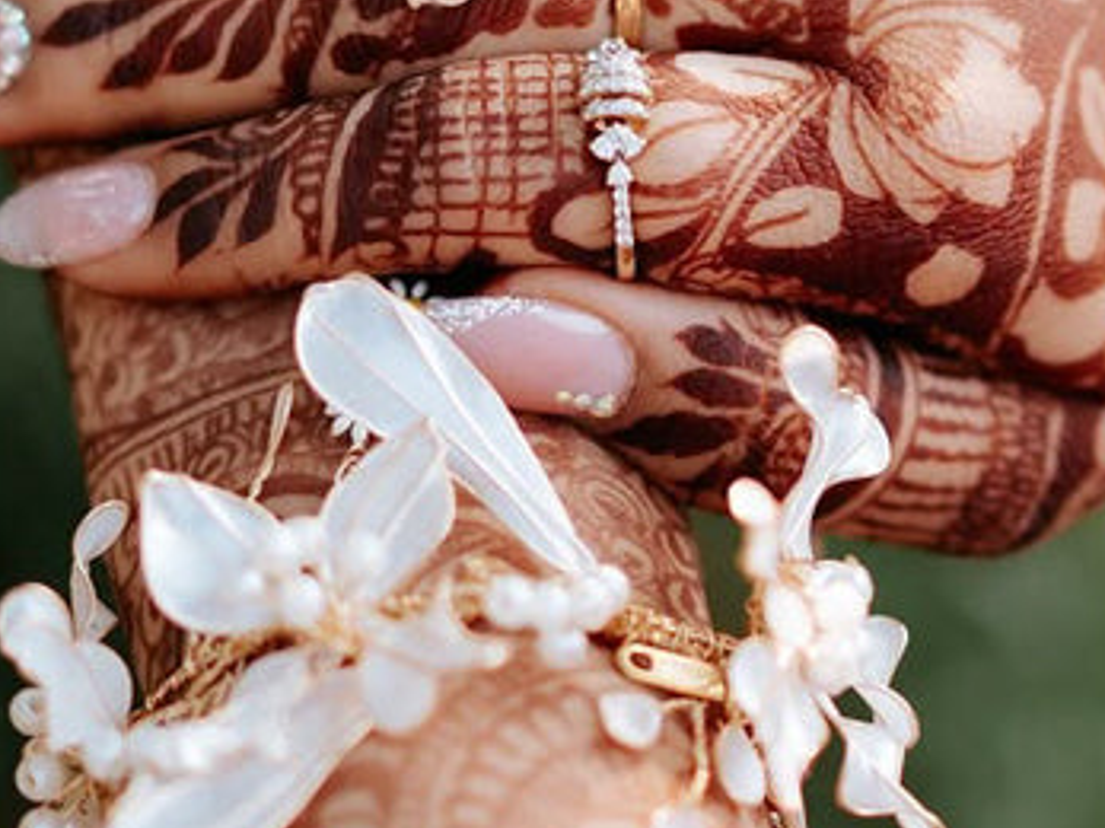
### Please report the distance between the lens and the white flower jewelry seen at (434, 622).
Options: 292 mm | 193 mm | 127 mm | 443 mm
443 mm

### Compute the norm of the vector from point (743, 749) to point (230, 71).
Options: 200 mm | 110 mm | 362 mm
110 mm

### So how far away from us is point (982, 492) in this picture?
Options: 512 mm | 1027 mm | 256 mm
512 mm

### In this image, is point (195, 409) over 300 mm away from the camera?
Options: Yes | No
Yes

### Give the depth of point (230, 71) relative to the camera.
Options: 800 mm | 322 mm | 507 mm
507 mm

